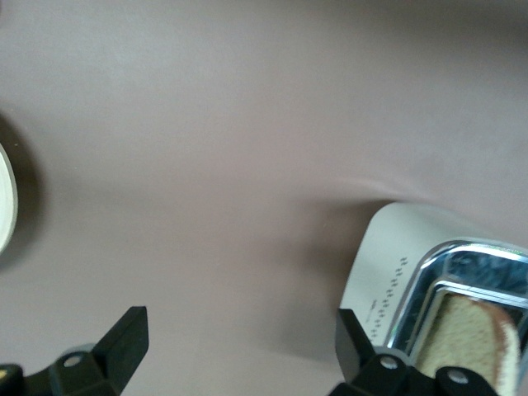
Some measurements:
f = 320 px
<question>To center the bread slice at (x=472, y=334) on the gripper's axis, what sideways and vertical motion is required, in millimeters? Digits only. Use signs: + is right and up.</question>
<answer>[224, -97]</answer>
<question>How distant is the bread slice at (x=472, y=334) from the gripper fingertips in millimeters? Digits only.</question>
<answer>286</answer>
